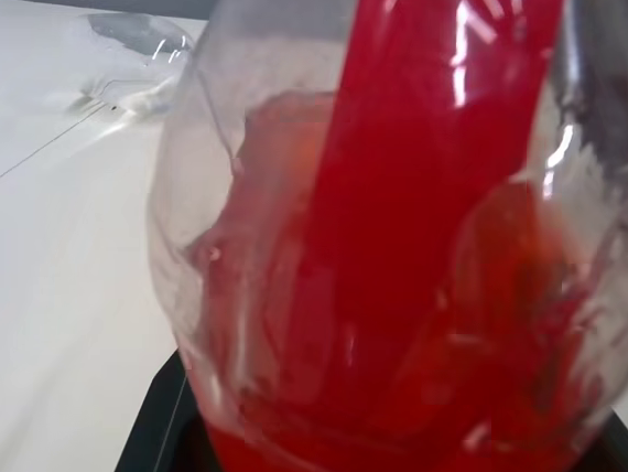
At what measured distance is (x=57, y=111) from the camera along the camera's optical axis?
0.321 m

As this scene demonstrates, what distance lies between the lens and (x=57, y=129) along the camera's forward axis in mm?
302

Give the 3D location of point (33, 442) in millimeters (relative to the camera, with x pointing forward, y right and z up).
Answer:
(141, -94, -69)

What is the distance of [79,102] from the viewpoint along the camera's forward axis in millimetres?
327

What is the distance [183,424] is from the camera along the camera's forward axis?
0.200 ft

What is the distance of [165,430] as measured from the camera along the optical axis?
0.060 metres

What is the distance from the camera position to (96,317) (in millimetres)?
184

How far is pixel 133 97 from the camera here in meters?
0.309

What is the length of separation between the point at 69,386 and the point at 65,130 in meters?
0.211

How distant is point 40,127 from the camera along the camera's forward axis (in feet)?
0.986

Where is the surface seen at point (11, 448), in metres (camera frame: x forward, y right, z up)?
(0.139, -0.100, -0.070)

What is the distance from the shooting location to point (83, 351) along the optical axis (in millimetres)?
171

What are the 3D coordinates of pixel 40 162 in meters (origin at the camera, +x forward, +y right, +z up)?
(0.289, -0.183, 0.049)
